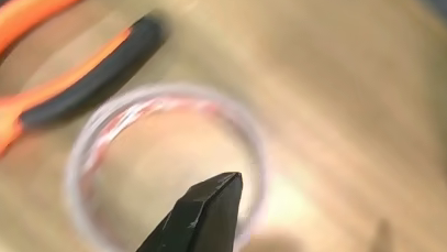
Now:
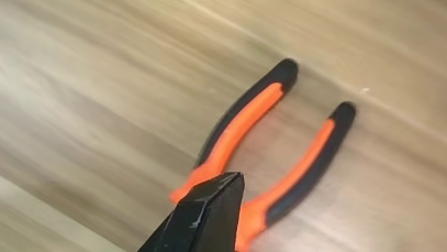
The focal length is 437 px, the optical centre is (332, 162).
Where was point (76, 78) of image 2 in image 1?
out of view
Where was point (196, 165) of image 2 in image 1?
out of view
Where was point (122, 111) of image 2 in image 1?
out of view
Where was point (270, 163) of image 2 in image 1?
[57, 63]
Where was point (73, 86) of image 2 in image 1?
out of view
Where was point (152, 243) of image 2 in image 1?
on the gripper
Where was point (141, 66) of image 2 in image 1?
out of view
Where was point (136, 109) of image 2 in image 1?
out of view
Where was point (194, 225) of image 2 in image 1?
on the gripper
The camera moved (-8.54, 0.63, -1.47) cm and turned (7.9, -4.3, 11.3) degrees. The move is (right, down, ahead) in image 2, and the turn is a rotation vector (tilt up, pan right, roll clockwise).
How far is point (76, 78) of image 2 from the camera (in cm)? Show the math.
Same point in image 1: out of view, so can't triangulate
Estimated depth ≈ 23.8 cm
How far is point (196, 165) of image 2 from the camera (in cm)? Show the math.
Same point in image 1: out of view, so can't triangulate
Estimated depth ≈ 21.7 cm
